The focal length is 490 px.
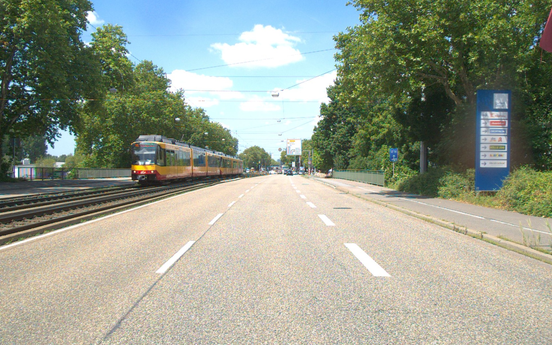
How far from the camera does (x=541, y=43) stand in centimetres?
1386

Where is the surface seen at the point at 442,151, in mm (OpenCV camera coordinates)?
(9530, -1150, 27683)

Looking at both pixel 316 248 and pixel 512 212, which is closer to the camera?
pixel 316 248

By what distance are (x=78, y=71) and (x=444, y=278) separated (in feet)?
129

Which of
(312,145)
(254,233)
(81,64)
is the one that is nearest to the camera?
(254,233)

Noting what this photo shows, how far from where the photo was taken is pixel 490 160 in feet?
71.7

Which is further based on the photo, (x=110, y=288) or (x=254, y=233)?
(x=254, y=233)

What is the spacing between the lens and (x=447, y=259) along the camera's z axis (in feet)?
27.2

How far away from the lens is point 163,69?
76118 mm

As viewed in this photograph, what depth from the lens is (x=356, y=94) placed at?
2305 cm

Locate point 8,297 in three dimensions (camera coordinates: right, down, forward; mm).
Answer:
(-3044, 1354, 5580)

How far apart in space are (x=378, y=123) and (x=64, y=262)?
196ft

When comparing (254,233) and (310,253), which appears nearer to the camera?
(310,253)

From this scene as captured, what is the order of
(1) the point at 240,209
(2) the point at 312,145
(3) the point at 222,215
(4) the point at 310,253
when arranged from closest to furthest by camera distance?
(4) the point at 310,253 → (3) the point at 222,215 → (1) the point at 240,209 → (2) the point at 312,145

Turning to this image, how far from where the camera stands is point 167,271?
7.06 metres

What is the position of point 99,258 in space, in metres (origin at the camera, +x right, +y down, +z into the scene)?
(-2.83, 1.32, 7.85)

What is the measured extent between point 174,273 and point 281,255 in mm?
2146

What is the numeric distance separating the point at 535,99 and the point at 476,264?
1989 centimetres

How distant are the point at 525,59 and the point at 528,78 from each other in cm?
92

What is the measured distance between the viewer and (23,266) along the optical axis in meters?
7.34

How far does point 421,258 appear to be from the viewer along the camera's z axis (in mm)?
8279

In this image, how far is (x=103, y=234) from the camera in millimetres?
10682

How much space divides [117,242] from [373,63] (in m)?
15.3
